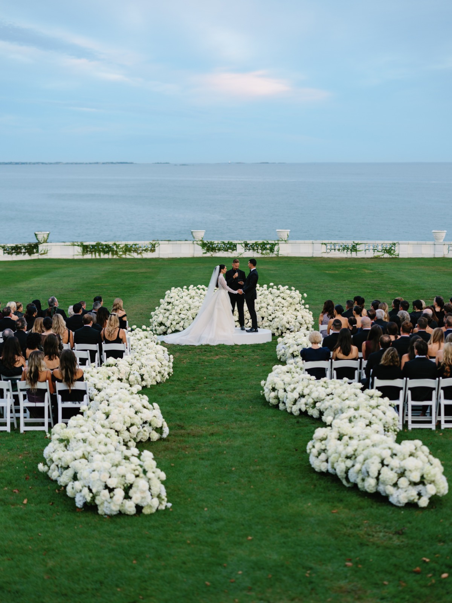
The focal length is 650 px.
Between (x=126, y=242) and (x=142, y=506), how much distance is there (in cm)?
3132

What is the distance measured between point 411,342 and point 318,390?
191 cm

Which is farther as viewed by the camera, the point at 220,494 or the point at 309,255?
the point at 309,255

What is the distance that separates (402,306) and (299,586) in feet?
29.8

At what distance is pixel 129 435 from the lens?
9.45m

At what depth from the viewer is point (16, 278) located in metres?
29.4

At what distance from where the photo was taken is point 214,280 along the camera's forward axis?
16547 millimetres

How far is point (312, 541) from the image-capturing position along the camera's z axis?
6.78m

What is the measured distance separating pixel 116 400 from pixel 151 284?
59.4ft

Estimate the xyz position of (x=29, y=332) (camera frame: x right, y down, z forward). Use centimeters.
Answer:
(-375, 59, 1247)

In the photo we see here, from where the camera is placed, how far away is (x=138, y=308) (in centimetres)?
2205

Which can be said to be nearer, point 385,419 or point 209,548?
point 209,548

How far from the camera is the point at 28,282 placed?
28.3m

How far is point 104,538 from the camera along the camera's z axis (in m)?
6.97

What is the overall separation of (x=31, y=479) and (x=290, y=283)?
19.5 metres

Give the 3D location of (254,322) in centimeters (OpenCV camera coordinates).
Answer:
(77, 56, 1745)

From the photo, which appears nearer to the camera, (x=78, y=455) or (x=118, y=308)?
(x=78, y=455)

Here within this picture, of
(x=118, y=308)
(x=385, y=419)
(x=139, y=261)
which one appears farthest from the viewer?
(x=139, y=261)

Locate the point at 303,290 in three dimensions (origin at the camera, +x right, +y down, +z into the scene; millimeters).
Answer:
(3008, -434, 25438)

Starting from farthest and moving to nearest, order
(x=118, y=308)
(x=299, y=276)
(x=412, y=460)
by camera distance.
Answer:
(x=299, y=276), (x=118, y=308), (x=412, y=460)

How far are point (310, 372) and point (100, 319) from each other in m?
4.90

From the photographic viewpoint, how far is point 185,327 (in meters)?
18.3

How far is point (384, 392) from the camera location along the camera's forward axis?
10.5 meters
